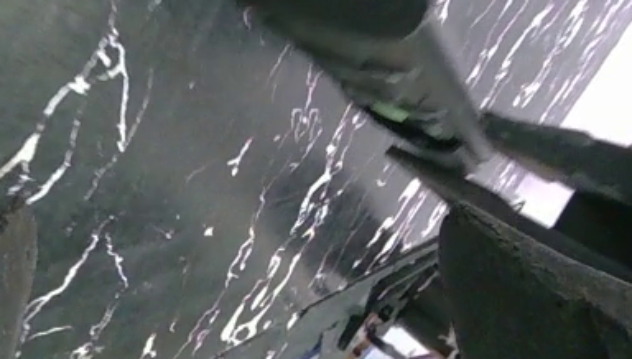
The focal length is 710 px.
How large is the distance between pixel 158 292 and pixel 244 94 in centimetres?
8.7

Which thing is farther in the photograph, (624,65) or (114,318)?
(624,65)

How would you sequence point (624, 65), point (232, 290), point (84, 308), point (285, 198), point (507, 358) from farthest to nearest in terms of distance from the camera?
point (624, 65)
point (232, 290)
point (285, 198)
point (84, 308)
point (507, 358)

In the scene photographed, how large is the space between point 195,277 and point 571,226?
138mm

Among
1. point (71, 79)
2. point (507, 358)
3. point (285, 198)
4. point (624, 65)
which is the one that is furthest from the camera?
point (624, 65)

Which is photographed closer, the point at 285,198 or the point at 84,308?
the point at 84,308

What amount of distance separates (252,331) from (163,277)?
0.433 ft

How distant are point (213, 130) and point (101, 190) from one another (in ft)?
0.141

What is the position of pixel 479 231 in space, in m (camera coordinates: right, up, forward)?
(0.028, -0.009, 0.127)

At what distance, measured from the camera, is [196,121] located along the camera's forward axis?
0.690 ft

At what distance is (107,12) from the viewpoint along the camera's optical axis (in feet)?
0.502

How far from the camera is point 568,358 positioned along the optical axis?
0.094 meters

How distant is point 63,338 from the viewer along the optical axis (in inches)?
8.98

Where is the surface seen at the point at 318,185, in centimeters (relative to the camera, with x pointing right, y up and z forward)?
(0.0, -0.2, 32.3)

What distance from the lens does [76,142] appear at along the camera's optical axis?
0.173 metres

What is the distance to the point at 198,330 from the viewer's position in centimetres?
31.9

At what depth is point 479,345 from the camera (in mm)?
128

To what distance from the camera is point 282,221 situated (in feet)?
1.038

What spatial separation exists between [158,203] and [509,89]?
33.3 centimetres

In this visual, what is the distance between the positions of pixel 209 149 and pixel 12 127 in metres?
0.082

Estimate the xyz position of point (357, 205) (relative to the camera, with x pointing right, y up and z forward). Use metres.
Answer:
(0.021, -0.013, 0.388)

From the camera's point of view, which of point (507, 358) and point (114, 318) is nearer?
point (507, 358)

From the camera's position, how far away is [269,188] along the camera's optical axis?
0.284 metres
